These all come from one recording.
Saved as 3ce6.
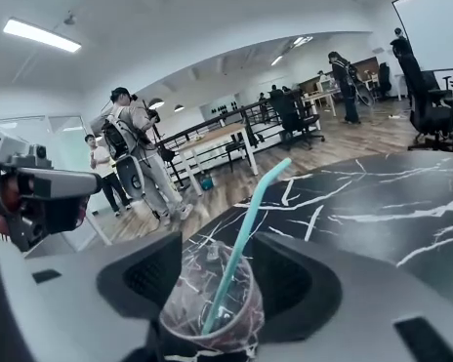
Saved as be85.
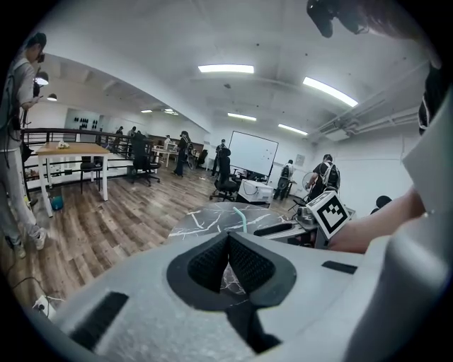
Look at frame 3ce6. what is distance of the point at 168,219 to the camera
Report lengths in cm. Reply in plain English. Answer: Seen from the camera, the point at 168,219 lies at a depth of 182 cm.
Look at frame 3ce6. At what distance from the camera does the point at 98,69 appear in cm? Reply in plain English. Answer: The camera's distance to the point at 98,69 comes out to 204 cm.
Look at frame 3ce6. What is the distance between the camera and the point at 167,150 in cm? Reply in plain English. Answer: Looking through the camera, the point at 167,150 is about 224 cm away.
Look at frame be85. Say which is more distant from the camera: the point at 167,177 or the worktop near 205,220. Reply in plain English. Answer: Of the point at 167,177 and the worktop near 205,220, the camera is farther from the point at 167,177.
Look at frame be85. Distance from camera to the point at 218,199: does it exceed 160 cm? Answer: yes
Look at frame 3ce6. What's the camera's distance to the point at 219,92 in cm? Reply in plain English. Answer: The range from the camera to the point at 219,92 is 366 cm.
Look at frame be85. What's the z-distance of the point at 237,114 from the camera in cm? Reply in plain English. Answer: The point at 237,114 has a depth from the camera of 418 cm.
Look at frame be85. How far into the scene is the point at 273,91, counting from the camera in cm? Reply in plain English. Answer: The range from the camera to the point at 273,91 is 270 cm.
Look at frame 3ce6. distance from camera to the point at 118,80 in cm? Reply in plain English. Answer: The estimated depth of the point at 118,80 from the camera is 221 cm.
